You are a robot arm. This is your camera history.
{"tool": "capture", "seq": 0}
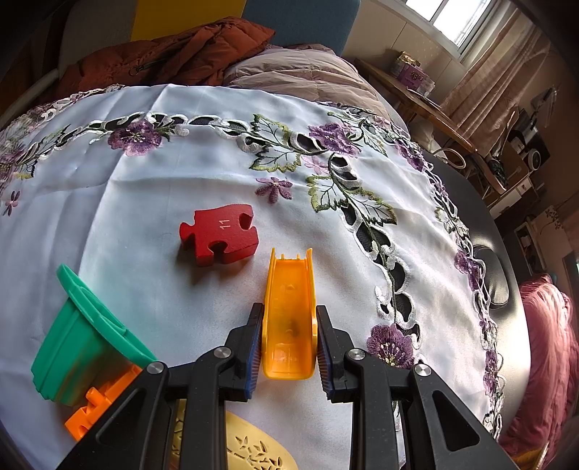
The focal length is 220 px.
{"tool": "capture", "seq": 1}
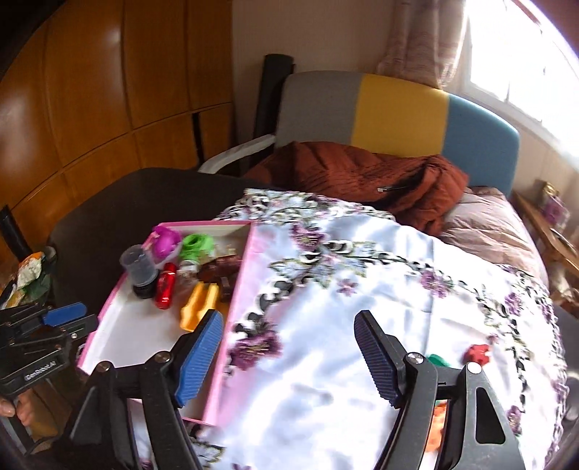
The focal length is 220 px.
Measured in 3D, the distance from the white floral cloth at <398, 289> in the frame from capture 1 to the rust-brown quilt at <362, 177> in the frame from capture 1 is 45.6 cm.
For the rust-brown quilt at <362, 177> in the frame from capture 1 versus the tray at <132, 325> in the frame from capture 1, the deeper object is the rust-brown quilt.
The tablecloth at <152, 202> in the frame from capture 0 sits 12.9 cm from the camera.
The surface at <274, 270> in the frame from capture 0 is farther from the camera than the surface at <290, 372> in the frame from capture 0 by 3.0 cm.
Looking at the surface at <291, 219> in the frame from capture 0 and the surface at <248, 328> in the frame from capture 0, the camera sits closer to the surface at <248, 328> in the frame from capture 0.
